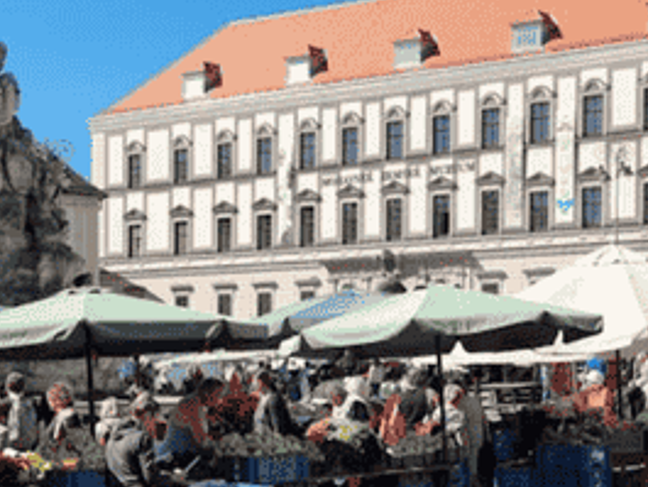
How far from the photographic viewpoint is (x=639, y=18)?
6121 centimetres

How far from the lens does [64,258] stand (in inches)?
1049

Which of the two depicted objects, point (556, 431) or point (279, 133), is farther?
point (279, 133)

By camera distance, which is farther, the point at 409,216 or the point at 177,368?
the point at 409,216

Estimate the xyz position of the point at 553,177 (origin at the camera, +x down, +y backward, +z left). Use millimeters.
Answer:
(-2359, -62062, -8151)

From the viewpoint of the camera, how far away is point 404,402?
19.2 m

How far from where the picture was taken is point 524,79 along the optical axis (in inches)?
2471

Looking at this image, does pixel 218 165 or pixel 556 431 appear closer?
pixel 556 431

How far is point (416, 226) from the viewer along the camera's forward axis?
65211 millimetres

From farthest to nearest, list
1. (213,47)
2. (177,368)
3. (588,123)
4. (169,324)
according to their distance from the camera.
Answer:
(213,47) → (588,123) → (177,368) → (169,324)

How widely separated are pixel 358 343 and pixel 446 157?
163 feet

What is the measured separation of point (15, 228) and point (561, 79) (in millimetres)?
38488

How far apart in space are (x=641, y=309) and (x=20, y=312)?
6.17 m

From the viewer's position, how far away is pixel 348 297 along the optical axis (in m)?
21.6

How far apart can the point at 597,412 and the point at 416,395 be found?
6.77ft

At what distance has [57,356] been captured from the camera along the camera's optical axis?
55.1ft

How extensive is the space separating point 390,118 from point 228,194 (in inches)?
310

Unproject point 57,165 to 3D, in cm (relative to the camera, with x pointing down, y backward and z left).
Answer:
(-125, -2739, 425)

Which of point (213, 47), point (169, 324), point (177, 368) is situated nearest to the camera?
point (169, 324)

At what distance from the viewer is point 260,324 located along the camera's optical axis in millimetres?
18030

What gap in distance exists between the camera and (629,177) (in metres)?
60.4

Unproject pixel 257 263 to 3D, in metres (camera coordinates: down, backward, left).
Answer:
(0.78, -68.76, 2.62)

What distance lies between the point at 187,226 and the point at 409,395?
170ft
